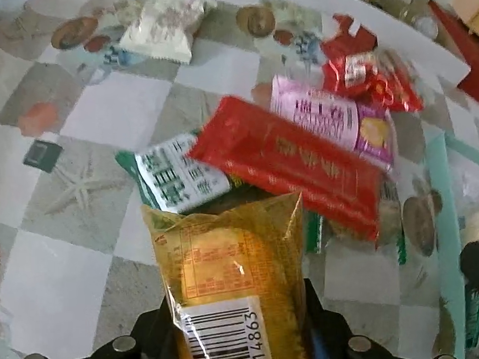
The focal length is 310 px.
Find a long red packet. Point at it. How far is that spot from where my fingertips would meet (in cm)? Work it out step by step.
Where the fingertips would meet: pixel (237, 288), depth ~ 13.1 cm
Long red packet: pixel (245, 141), depth ~ 16.3 cm
Ahead = object depth - fingertip depth = 16.3 - 13.1 = 3.2 cm
Right of the fingertips ~ 0.5 cm
Down from the fingertips ~ -7.1 cm
Straight-line distance = sqrt(ahead**2 + right**2 + down**2) = sqrt(3.2**2 + 0.5**2 + (-7.1)**2) = 7.8 cm
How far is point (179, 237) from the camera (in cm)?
10.4
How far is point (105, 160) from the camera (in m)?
0.173
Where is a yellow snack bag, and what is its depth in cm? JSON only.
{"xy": [232, 278], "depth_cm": 9.3}
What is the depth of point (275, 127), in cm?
17.4
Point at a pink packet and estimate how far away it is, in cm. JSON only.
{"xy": [362, 130], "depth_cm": 19.3}
